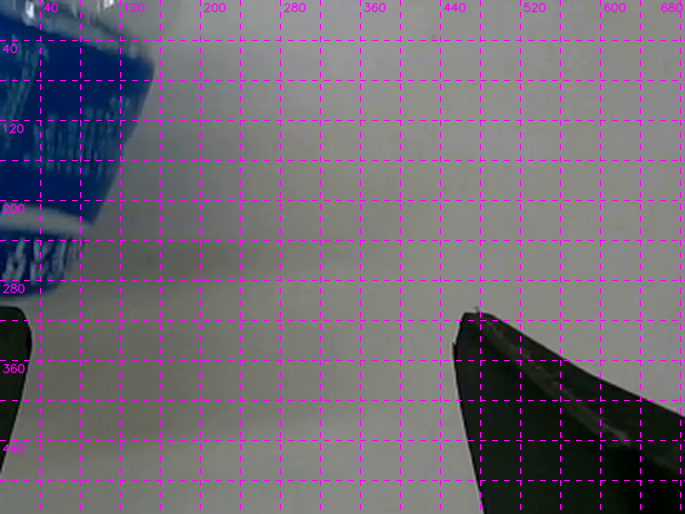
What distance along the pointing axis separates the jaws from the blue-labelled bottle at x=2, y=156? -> Approximately 1.6 in
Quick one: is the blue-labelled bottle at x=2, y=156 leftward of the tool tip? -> Yes
